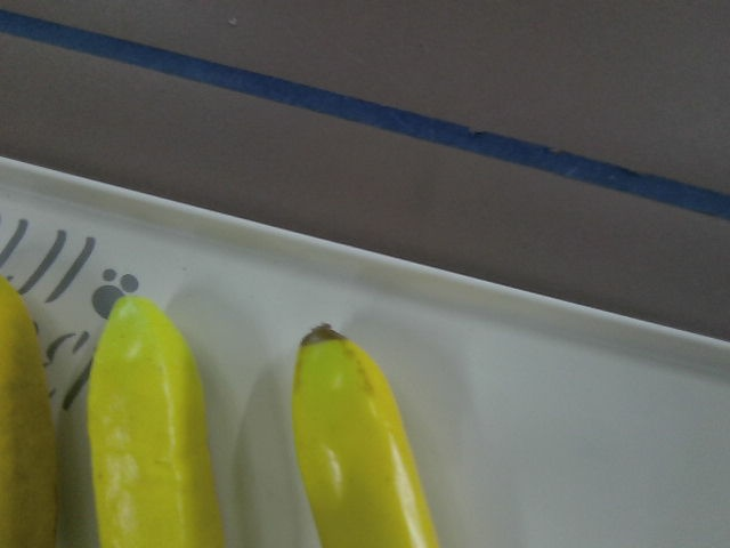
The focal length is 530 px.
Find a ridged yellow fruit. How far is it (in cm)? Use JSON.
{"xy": [354, 450], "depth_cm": 15.7}
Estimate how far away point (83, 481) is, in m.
0.19
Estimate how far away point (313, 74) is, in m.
0.21
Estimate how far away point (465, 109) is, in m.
0.21
